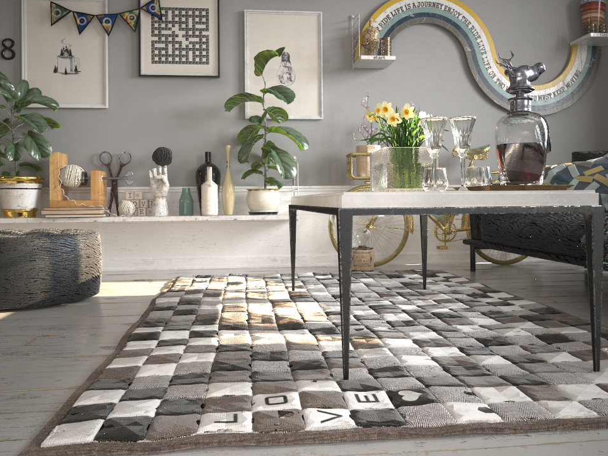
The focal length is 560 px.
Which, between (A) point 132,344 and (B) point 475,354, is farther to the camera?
(A) point 132,344

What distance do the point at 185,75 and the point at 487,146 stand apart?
2247mm

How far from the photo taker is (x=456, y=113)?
4.26 metres

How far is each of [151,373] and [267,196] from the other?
238 centimetres

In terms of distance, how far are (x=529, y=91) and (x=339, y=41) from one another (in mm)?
2710

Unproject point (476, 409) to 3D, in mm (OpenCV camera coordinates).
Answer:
(378, 397, 1253)

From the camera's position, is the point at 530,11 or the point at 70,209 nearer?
the point at 70,209

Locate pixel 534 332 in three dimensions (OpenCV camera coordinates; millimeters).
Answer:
(806, 362, 1982)

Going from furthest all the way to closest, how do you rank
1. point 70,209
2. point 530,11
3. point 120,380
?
point 530,11, point 70,209, point 120,380

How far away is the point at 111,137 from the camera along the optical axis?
3975 millimetres

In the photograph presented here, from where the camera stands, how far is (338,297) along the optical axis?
2.72 meters

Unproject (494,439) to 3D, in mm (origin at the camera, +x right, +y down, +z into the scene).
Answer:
(386, 428, 1160)

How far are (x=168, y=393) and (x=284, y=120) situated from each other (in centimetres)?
293

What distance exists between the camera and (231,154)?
4078 millimetres

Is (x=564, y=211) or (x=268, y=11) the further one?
(x=268, y=11)

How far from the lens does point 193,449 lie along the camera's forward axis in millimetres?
1123

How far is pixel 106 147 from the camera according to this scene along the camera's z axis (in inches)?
156

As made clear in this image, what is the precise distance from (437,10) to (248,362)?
3464mm

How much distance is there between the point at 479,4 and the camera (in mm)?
4240

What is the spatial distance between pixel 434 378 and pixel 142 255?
2.98 m

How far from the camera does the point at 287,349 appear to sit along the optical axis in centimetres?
177

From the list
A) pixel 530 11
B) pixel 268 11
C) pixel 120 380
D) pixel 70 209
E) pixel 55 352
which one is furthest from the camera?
pixel 530 11

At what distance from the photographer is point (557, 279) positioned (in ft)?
11.1
